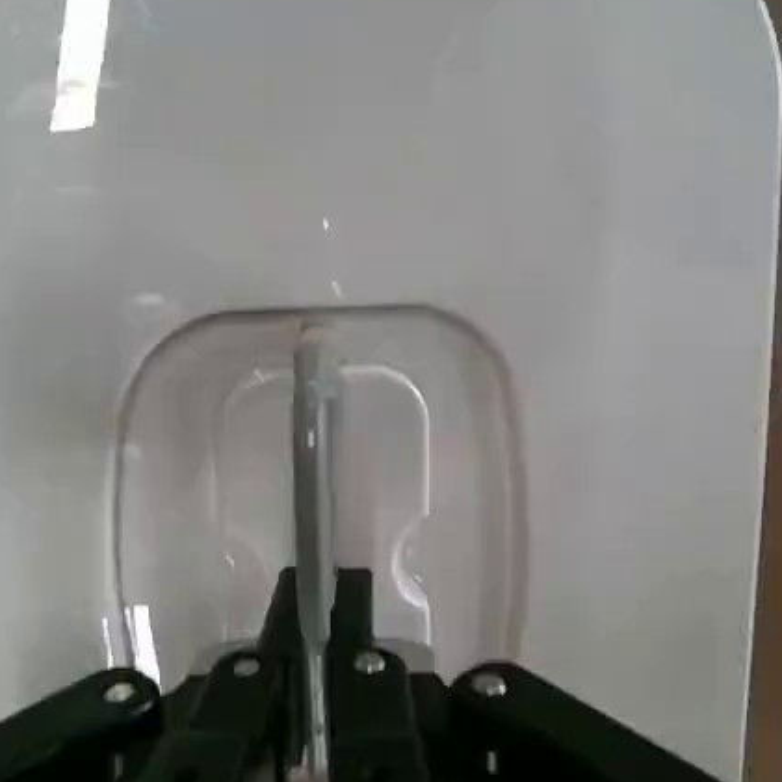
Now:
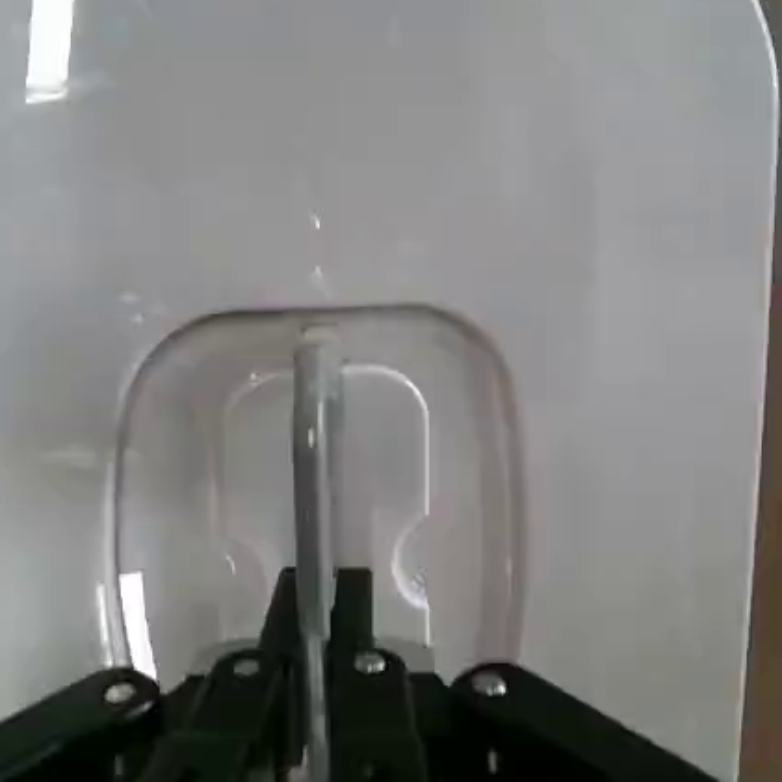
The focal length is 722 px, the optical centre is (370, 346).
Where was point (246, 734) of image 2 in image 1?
on the gripper
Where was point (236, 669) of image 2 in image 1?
on the gripper
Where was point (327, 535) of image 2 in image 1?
moved
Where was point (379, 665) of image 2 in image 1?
on the gripper
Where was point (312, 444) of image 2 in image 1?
moved
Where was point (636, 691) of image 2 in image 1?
hidden
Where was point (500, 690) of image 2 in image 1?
on the gripper
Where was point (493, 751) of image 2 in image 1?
on the gripper
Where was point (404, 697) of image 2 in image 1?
on the gripper
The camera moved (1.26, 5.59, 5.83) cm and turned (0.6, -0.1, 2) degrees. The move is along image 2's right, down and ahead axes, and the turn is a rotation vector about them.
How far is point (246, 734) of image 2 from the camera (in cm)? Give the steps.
In image 1: it moves with the camera, so can't triangulate
Depth by eye ≈ 9.2 cm
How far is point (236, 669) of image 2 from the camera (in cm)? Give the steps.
In image 1: it moves with the camera, so can't triangulate
Depth by eye ≈ 10.7 cm
